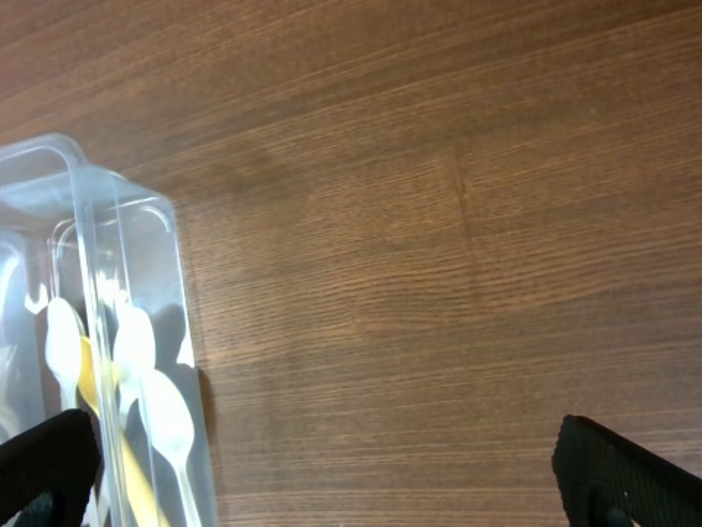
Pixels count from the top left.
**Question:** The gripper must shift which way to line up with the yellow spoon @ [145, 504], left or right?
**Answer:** Left

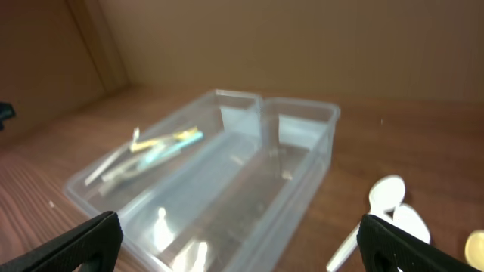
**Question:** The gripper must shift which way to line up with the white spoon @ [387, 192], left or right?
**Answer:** Right

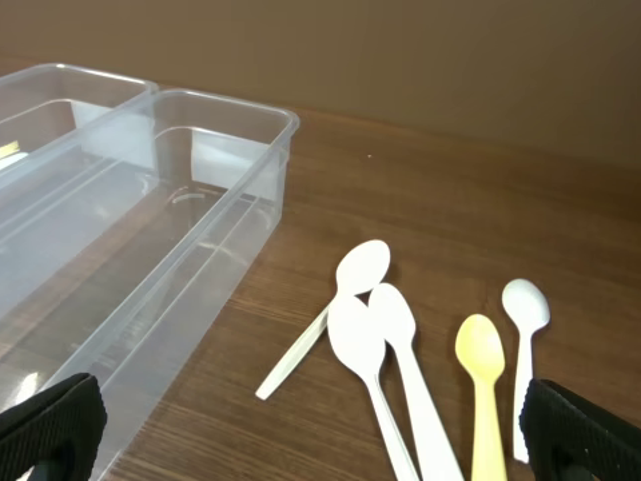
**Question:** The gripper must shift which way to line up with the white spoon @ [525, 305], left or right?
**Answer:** Right

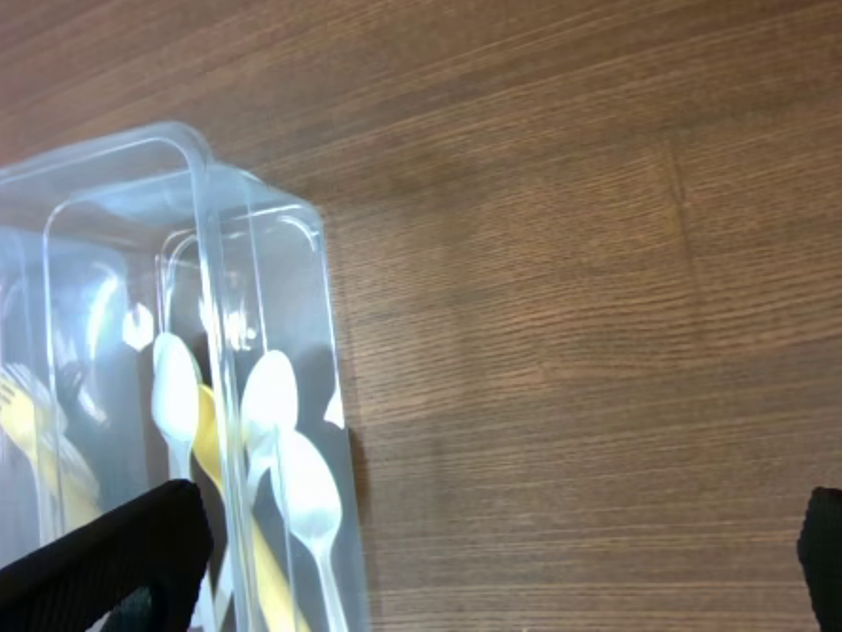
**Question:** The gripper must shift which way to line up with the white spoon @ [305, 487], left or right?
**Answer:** Left

